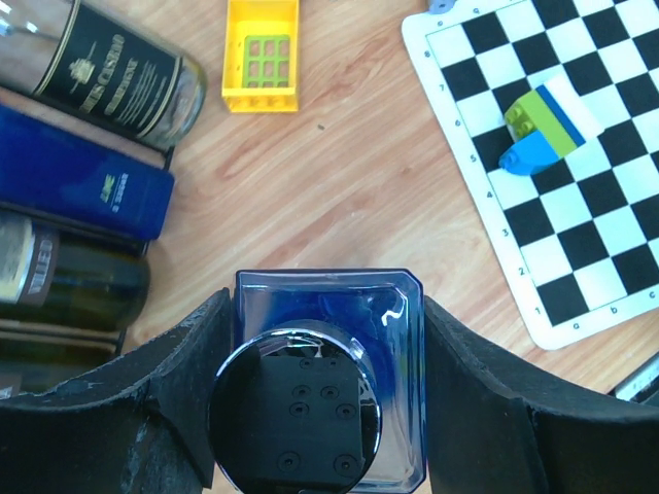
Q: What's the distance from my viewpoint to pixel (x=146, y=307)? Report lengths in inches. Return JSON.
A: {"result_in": 15.5}
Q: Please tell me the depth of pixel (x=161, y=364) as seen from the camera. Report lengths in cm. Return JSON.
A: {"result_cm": 8.5}
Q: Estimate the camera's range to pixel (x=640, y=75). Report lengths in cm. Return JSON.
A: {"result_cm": 42.0}
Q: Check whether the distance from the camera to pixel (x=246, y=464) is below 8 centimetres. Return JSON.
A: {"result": false}
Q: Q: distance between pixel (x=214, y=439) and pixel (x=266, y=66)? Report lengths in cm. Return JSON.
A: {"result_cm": 38.9}
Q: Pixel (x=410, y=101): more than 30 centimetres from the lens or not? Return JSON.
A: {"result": true}
